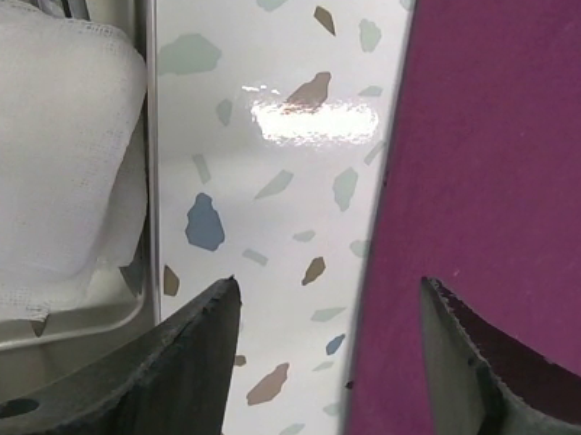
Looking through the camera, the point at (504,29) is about 20.1 cm away.
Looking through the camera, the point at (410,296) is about 24.3 cm away.
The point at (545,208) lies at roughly 25.2 cm from the camera.
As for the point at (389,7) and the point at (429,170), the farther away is the point at (429,170).
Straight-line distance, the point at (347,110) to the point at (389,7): 3.7 cm.
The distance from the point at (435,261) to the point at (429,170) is 4.5 cm.
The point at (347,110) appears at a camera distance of 19.4 cm.
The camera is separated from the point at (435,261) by 24.0 cm.
